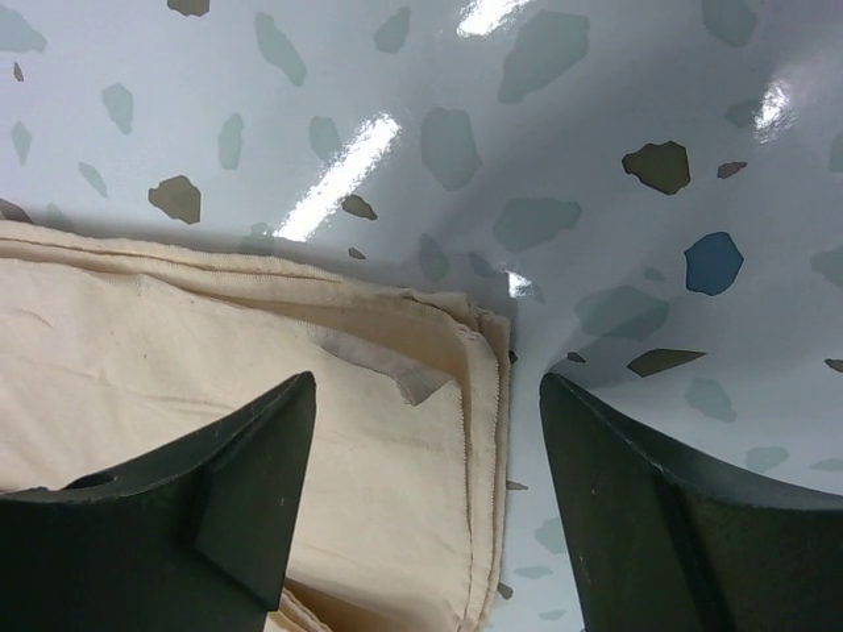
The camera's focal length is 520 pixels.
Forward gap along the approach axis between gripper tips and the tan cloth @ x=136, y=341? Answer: About 38 mm, forward only.
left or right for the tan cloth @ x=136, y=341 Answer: I'm going with left.
